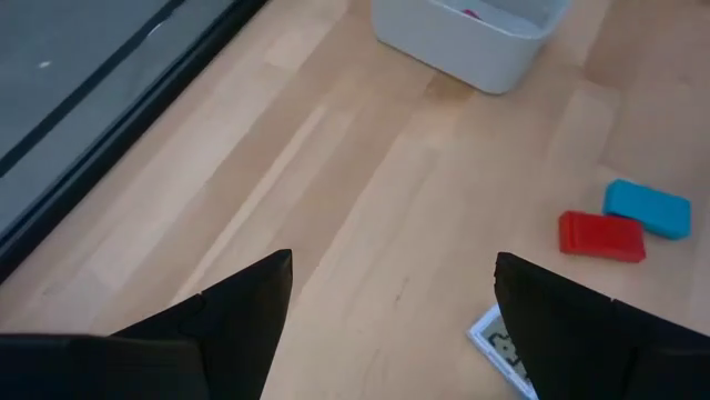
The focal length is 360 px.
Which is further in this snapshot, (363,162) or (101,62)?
(101,62)

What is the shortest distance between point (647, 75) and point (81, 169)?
60.0cm

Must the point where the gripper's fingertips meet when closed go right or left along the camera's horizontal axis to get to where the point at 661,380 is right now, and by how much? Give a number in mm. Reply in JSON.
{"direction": "right", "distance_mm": 35}

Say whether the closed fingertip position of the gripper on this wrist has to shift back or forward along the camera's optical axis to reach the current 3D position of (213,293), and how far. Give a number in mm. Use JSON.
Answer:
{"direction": "back", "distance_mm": 35}

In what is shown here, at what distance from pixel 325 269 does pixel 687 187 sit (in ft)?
1.139

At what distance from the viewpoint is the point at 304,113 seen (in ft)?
1.259

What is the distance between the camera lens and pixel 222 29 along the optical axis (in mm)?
422

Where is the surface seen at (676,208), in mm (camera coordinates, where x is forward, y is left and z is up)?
(307, -275, -4)

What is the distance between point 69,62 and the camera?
5.310ft

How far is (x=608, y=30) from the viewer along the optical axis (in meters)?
0.420

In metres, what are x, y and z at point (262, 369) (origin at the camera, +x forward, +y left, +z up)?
(0.085, 0.023, -0.039)

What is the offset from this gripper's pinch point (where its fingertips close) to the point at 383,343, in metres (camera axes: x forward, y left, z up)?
(0.178, -0.010, -0.093)

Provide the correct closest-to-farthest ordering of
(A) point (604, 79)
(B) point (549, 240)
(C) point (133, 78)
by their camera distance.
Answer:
(B) point (549, 240)
(A) point (604, 79)
(C) point (133, 78)

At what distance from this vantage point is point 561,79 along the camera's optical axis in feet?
1.288

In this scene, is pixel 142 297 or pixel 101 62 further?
pixel 101 62

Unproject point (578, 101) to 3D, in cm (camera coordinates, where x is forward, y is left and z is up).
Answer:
(37.9, -23.5, 10.9)

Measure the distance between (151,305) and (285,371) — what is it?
13.1cm

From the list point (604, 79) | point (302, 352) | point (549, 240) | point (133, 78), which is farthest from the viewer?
point (133, 78)

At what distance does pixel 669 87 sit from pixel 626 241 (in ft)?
0.686

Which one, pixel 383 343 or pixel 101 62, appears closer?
pixel 383 343

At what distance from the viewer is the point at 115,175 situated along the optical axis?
0.360 meters

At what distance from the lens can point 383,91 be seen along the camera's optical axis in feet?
1.288

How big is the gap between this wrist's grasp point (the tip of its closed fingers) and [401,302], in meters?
0.203

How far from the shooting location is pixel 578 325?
7.0cm

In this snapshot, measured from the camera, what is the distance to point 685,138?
0.357 m

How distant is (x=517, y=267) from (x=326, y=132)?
303mm

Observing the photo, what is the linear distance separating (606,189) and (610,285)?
0.300ft
